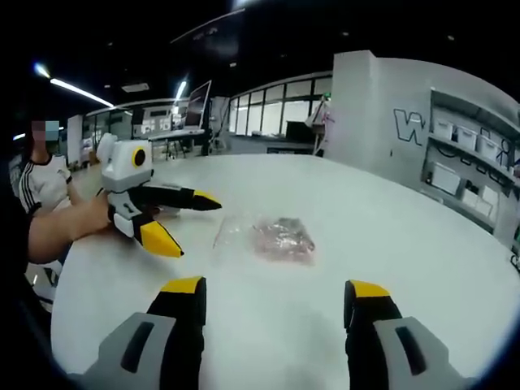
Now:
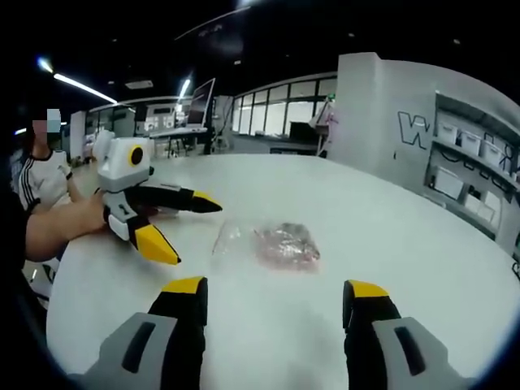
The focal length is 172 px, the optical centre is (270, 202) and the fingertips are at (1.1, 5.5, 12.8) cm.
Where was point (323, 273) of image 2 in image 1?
[320, 266]
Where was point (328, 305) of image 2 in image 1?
[328, 303]
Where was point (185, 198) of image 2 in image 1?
[186, 197]
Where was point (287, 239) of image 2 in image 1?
[283, 232]
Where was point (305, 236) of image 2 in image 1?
[301, 229]
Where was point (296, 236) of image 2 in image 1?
[292, 229]
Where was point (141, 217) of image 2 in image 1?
[146, 214]
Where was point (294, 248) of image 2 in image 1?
[290, 240]
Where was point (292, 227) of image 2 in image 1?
[288, 222]
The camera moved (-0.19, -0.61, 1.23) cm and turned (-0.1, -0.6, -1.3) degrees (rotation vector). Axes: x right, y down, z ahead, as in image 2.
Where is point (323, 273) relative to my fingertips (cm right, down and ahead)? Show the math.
In image 1: (320, 266)
Lens distortion: small
With the camera's turn undone = (320, 266) rotated by (0.1, 0.6, 1.3) degrees = (320, 267)
Disparity in y = 267 - 273 = -6 px, too small to triangulate
Depth by eye ~ 18.3 cm
Right of the camera ~ 6.2 cm
Down from the camera ~ 8.3 cm
Offset = (right, down, depth) - fingertips = (6.2, 8.3, 18.3) - (1.1, 5.5, 12.8) = (5.1, 2.8, 5.5) cm
Between the fingers? no
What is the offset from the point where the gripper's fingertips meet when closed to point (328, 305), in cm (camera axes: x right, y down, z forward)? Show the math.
In image 1: (328, 303)
Lens distortion: too large to triangulate
Depth by eye ~ 14.0 cm
Right of the camera ~ 5.7 cm
Down from the camera ~ 10.0 cm
Offset = (right, down, depth) - fingertips = (5.7, 10.0, 14.0) - (1.1, 5.5, 12.8) = (4.6, 4.5, 1.2) cm
Between the fingers? no
